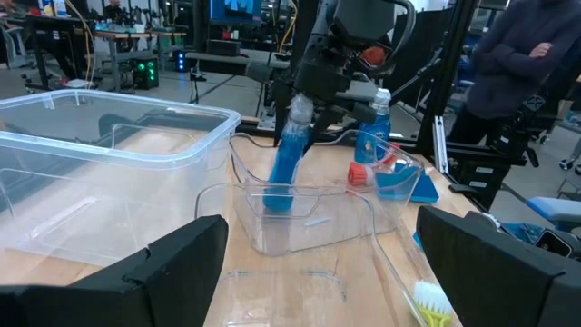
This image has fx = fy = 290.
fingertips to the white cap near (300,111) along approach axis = 25 cm.
